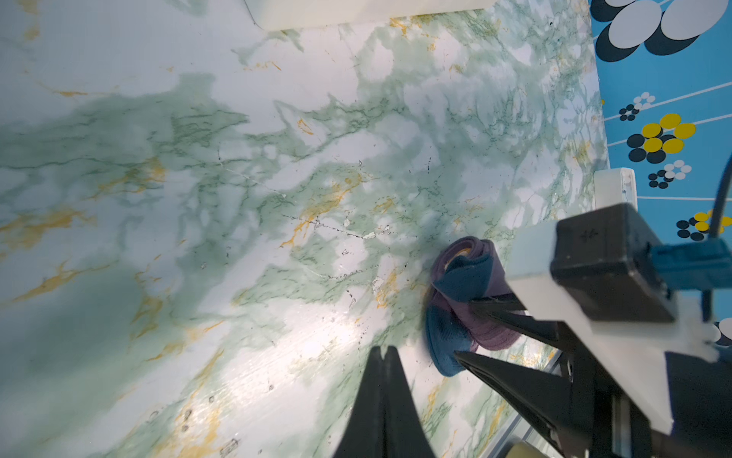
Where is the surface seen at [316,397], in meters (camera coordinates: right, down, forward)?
(-0.043, 0.115, 0.170)

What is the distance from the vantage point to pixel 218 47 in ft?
0.485

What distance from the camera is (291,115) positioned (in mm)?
170

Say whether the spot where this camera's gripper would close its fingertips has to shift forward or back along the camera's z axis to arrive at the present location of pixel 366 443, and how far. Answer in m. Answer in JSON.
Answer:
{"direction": "back", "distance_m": 0.037}

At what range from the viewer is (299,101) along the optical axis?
173 millimetres

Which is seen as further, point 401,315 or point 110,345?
point 401,315

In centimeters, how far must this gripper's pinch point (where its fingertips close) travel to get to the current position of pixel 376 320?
10.9

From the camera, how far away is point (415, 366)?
220 mm

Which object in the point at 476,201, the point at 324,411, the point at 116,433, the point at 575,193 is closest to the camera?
the point at 116,433

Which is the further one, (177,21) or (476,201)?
(476,201)

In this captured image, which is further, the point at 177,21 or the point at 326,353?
the point at 326,353

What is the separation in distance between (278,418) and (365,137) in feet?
0.610

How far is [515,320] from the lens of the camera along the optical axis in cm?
19.3

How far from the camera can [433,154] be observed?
24.5 centimetres

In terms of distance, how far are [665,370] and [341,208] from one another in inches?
7.29

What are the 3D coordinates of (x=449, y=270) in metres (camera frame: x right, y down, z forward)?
(0.058, 0.046, 0.217)

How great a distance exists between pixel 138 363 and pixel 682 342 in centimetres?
22.1

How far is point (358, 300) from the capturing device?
0.629 feet

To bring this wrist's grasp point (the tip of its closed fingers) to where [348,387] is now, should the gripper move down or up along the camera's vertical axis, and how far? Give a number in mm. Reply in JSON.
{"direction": "down", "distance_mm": 67}

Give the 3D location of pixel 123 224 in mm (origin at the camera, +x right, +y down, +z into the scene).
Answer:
(-123, 6, 122)

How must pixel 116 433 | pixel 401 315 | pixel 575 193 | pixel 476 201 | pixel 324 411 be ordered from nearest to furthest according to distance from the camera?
pixel 116 433
pixel 324 411
pixel 401 315
pixel 476 201
pixel 575 193

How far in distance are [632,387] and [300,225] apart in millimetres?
181

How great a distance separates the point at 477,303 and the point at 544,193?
0.819 feet

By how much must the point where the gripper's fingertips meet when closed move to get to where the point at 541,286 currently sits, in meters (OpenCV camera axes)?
(0.066, -0.022, 0.011)

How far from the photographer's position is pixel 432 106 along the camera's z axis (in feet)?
0.811

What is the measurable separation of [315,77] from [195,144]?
3.45 inches

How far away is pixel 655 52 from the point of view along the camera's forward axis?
511 millimetres
